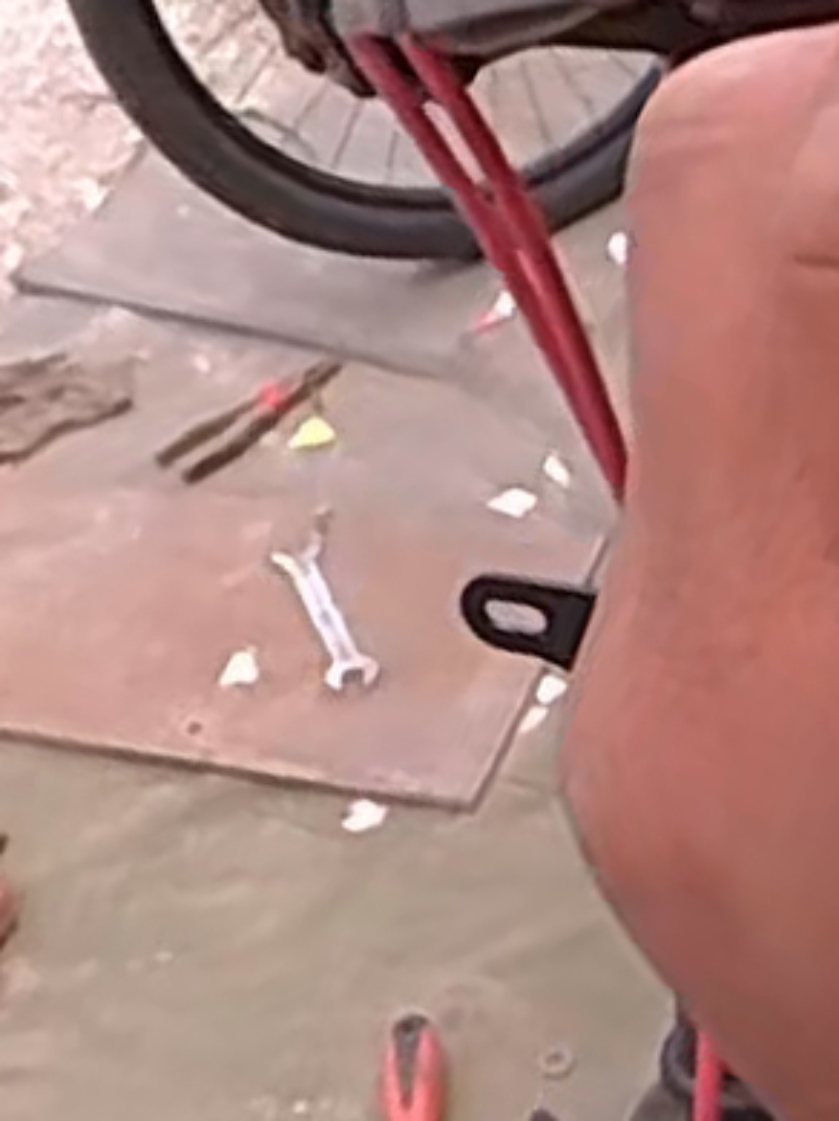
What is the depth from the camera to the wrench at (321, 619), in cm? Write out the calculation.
Edge pixels: (308, 537), (372, 684)
Physical size parallel to the image plane ≈ 12.0 cm
Apparent size = √((372 - 308)² + (684 - 537)²) = 160 px
Focal length ≈ 2070 px
Distance from the camera = focal length · physical size / apparent size = 2070 · 12.0 / 160 = 155.2 cm
